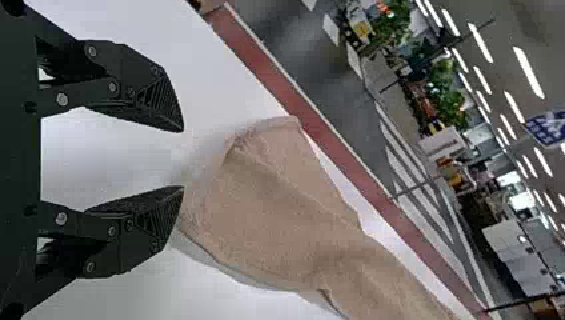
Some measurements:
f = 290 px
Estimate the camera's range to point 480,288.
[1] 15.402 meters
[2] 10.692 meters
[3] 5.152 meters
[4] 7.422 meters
3
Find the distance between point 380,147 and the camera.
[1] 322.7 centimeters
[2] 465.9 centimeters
2
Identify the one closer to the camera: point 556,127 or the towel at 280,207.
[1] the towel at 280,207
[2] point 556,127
1
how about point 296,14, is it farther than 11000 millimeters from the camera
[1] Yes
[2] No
2
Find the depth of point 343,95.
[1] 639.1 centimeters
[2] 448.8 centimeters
2
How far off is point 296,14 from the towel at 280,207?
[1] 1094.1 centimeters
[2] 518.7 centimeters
2
